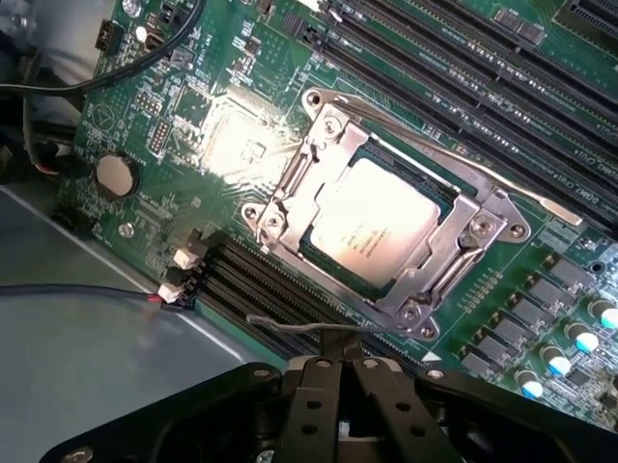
Guess how far pixel (375, 135) is from the lens. [mm] Digits only.
144
Compare pixel (122, 244) with pixel (595, 418): which one is closer to the camera?
pixel (595, 418)
What is the true 3D distance from pixel (122, 244) to pixel (507, 294), in mm? Digits only.
184
For this image, is the camera closer to pixel (199, 21) or not, when compared with pixel (509, 58)? Answer yes or no.
No
Which is further into the scene, pixel (507, 294) or pixel (156, 326)?
pixel (156, 326)
distance from pixel (595, 418) to pixel (375, 135), in mm? Digits only.
150
Find the distance between pixel (509, 58) and pixel (156, 326). [mm] Digits only.
185
